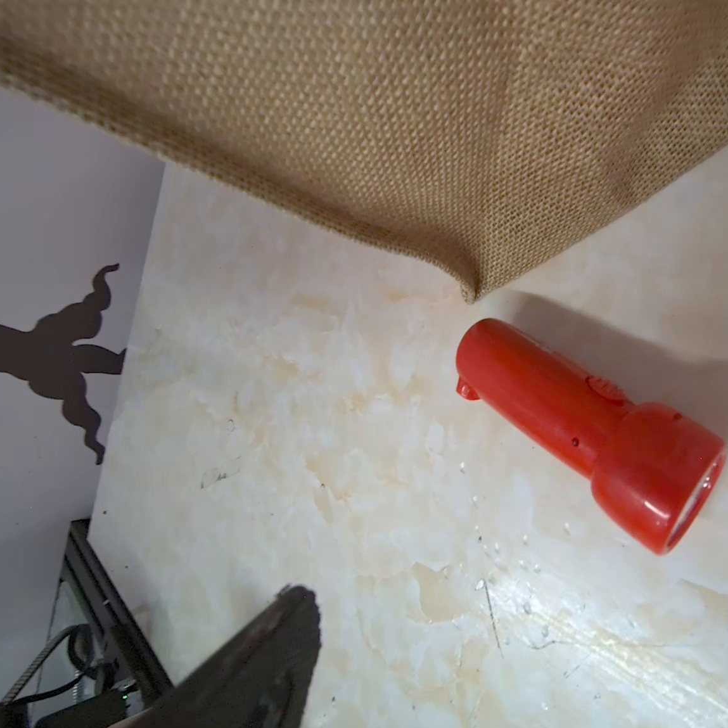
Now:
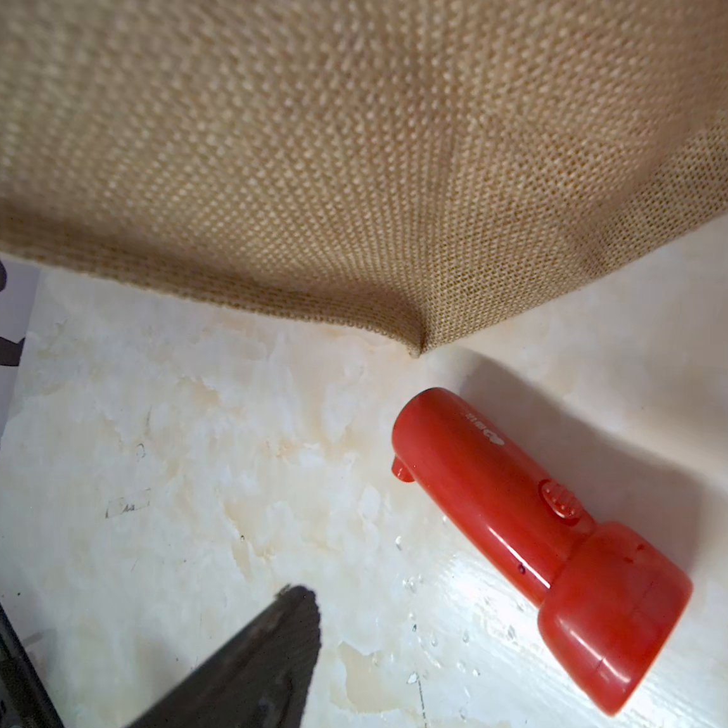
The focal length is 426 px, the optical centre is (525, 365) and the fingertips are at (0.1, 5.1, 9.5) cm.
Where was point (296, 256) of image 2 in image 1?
[384, 190]
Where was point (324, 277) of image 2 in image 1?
[401, 216]
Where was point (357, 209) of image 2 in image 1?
[434, 138]
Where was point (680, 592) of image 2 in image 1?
[714, 446]
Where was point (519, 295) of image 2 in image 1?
[560, 229]
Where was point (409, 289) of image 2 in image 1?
[466, 233]
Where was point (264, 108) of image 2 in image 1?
[381, 38]
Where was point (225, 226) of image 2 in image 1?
[337, 157]
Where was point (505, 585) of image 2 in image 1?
[558, 483]
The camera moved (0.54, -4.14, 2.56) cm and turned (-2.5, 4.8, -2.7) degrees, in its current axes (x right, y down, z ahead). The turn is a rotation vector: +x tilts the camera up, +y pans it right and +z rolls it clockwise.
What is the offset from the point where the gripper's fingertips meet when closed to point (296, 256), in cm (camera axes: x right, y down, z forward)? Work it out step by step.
Match in image 1: (384, 190)
Lens distortion: small
With the camera's turn undone = (384, 190) rotated by (2.5, -4.8, 2.7) degrees = (349, 154)
Parallax in y = 154 − 256 = -102 px
Pixels from centre = 154 − 365 = -211 px
Depth = (focal length × move down − pixels from centre × move ahead) / parallax = (426 × (-4.14) − (-211) × 2.56) / (-102) = (-1763.64 − (-540.16)) / (-102) = -1223.48 / (-102) = 12.0 cm
Right of the camera ≈ -6.4 cm
Down from the camera ≈ -2.9 cm
From the fingertips = (right, down, depth) − fingertips = (-6.4, -2.9, 12.0) − (0.1, 5.1, 9.5) = (-6.5, -8.0, 2.5) cm
Would the fingertips close on that exact spot? no
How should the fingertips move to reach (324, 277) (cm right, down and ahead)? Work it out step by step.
Match in image 1: (401, 216)
Lens distortion: small, but non-square pixels can throw off triangulation
Depth ≈ 14.6 cm
Right of the camera ≈ -6.9 cm
Down from the camera ≈ -2.8 cm
From the fingertips = (right, down, depth) − fingertips = (-6.9, -2.8, 14.6) − (0.1, 5.1, 9.5) = (-7.0, -7.9, 5.1) cm
Would the fingertips close on that exact spot? no
